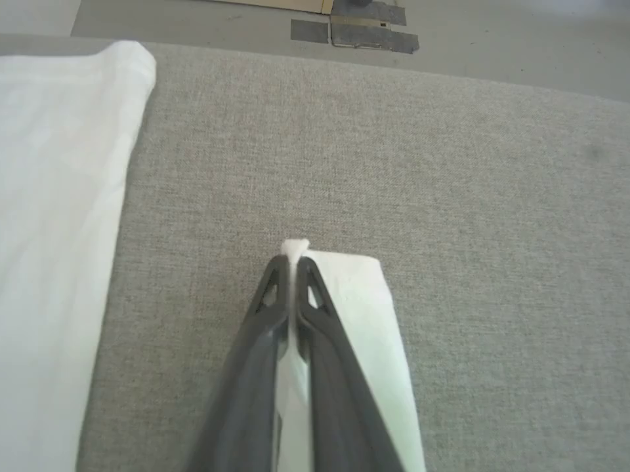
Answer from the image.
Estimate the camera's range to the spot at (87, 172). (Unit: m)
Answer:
0.116 m
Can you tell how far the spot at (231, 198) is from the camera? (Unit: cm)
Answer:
12.8 cm
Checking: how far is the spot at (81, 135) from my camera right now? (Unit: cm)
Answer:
12.0 cm
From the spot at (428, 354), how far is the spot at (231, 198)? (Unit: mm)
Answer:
97 mm
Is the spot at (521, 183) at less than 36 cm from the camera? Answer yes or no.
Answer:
yes
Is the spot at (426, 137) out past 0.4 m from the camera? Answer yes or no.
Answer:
no
